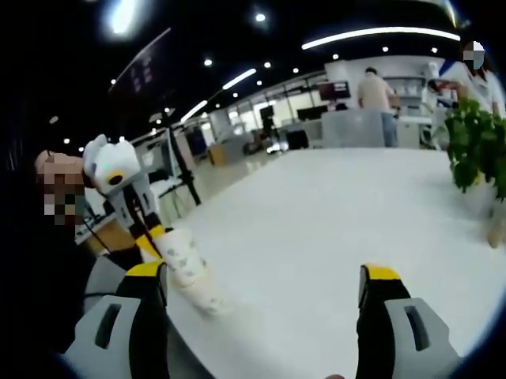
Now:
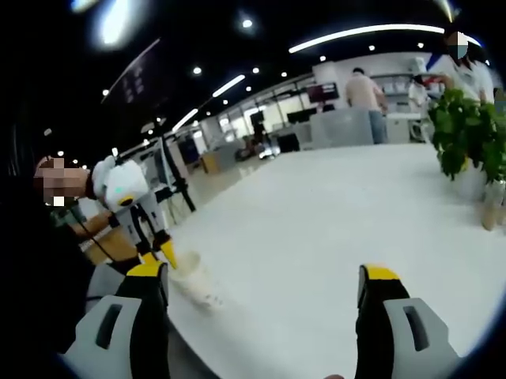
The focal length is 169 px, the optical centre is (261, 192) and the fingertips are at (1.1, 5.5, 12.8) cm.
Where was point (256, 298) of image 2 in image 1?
[259, 300]
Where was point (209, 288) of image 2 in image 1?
[210, 286]
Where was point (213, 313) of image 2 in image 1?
[213, 313]
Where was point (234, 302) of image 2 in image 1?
[236, 301]
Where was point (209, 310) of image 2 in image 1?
[210, 310]
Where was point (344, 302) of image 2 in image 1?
[347, 307]
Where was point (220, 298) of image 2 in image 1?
[222, 296]
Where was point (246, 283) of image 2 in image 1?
[249, 284]
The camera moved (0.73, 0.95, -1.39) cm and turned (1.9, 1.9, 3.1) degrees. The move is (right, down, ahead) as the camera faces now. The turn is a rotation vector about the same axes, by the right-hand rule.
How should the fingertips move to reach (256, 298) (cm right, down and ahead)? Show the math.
Match in image 1: (259, 300)
Lens distortion: too large to triangulate
Estimated depth ≈ 26.7 cm
Right of the camera ≈ -0.9 cm
Down from the camera ≈ 19.6 cm
Offset = (right, down, depth) − fingertips = (-0.9, 19.6, 26.7) − (1.1, 5.5, 12.8) = (-2.0, 14.1, 13.9) cm
Between the fingers? no
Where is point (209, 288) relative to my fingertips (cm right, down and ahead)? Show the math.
Match in image 1: (210, 286)
Lens distortion: too large to triangulate
Estimated depth ≈ 23.3 cm
Right of the camera ≈ -8.5 cm
Down from the camera ≈ 15.6 cm
Offset = (right, down, depth) − fingertips = (-8.5, 15.6, 23.3) − (1.1, 5.5, 12.8) = (-9.6, 10.1, 10.5) cm
Between the fingers? no
